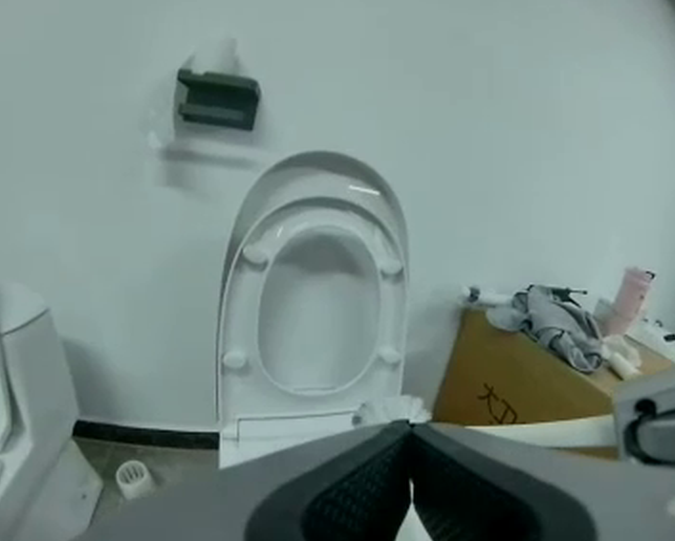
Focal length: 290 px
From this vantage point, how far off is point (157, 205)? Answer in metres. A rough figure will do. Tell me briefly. From where the picture was taken, point (157, 205) is about 0.70 m away.
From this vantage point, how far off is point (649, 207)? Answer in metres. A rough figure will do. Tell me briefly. From where the picture was taken, point (649, 207) is about 0.90 m away.
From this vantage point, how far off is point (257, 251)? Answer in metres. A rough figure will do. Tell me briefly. From where the picture was taken, point (257, 251) is about 0.48 m away.
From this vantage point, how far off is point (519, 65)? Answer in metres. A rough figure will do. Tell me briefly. From where the picture was taken, point (519, 65) is about 0.68 m away.
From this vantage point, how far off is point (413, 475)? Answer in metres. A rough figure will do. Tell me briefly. From where the picture was taken, point (413, 475) is about 0.09 m away.
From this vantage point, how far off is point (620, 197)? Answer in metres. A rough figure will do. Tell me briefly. From where the picture was taken, point (620, 197) is about 0.86 m away.
